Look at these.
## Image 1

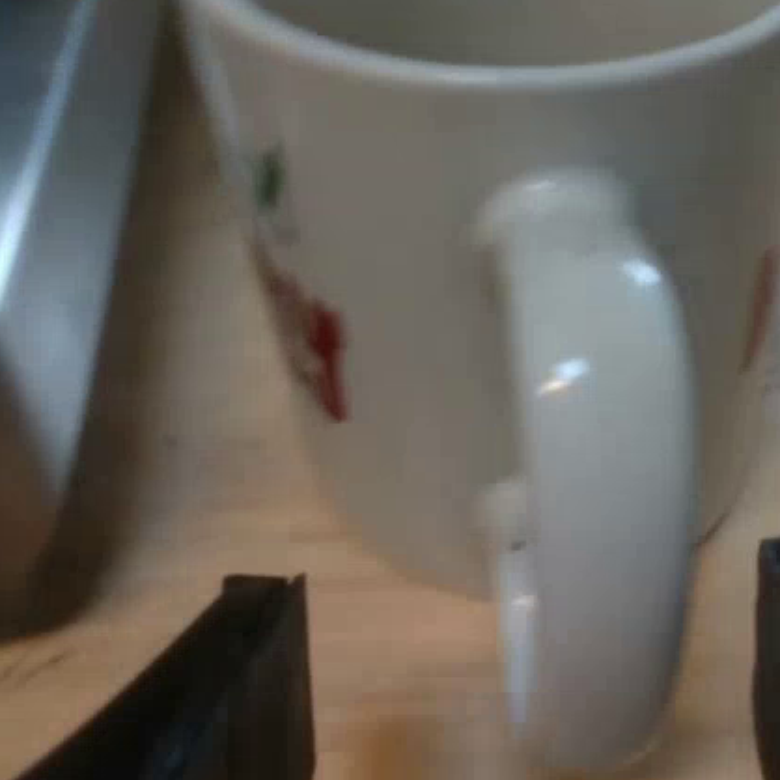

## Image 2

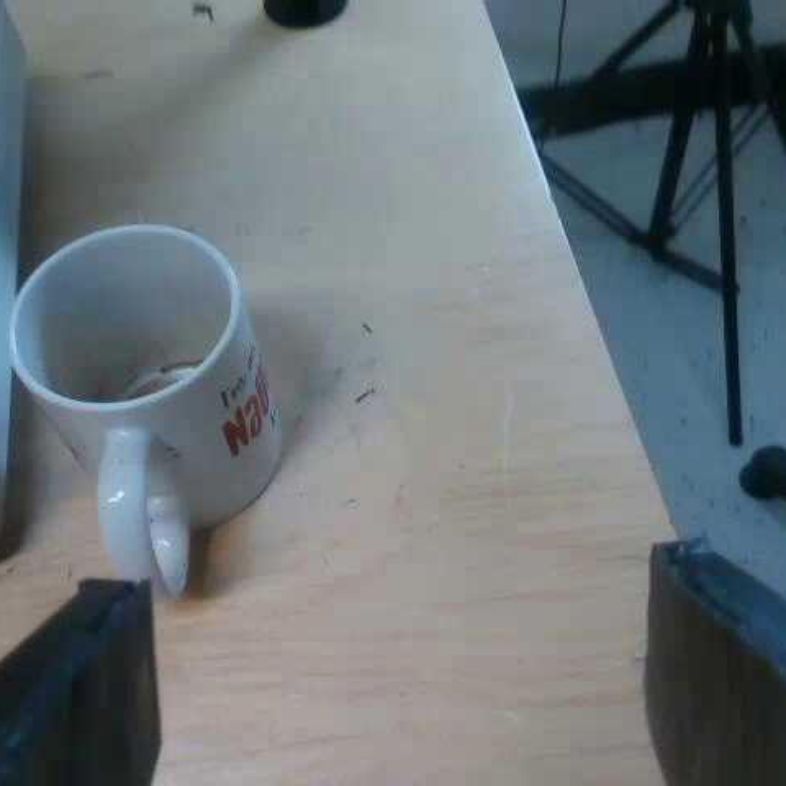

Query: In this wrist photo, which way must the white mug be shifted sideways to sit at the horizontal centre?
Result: Right.
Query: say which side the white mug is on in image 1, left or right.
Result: Right.
